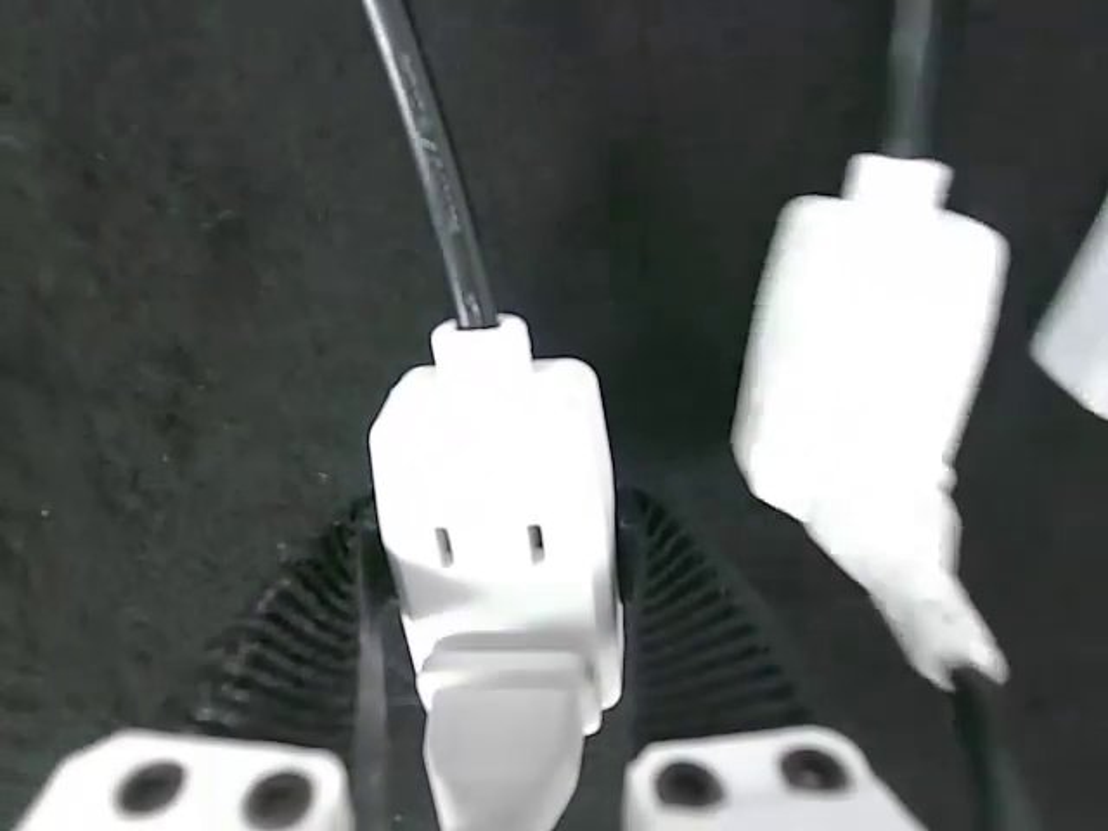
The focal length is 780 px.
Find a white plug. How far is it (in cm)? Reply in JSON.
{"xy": [490, 457], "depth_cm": 10.4}
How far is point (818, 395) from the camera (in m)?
0.12
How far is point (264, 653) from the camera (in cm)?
9.1
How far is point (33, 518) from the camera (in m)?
0.17
